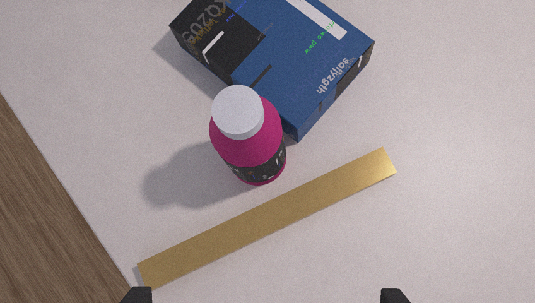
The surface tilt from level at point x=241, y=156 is 66°.
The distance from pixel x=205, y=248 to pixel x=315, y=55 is 17.3 centimetres.
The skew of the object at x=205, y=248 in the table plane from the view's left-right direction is 25°.
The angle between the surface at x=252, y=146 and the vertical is 24°.
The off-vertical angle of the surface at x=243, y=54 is 90°.
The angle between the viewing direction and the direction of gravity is 14°.
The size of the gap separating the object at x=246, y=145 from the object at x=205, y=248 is 1.5 centimetres.
